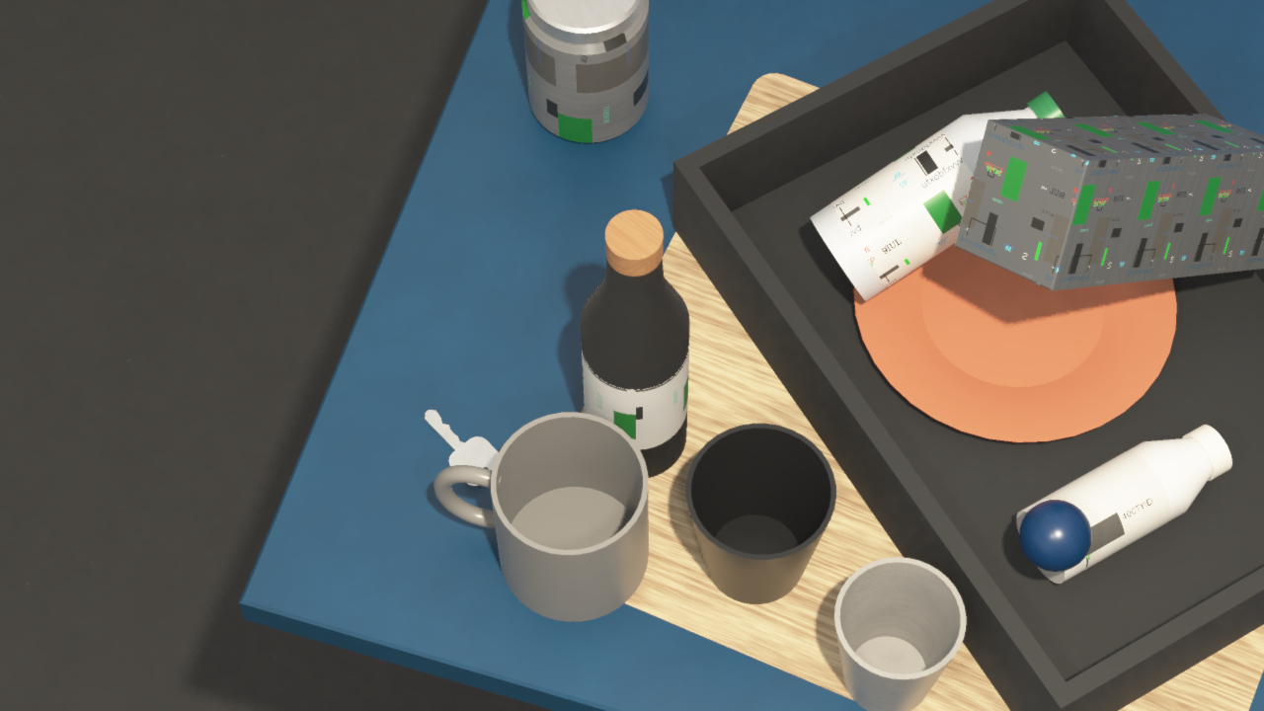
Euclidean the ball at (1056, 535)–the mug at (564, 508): 0.3 m
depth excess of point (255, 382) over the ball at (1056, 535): 1.2 m
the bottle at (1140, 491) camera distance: 1.4 m
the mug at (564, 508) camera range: 1.5 m
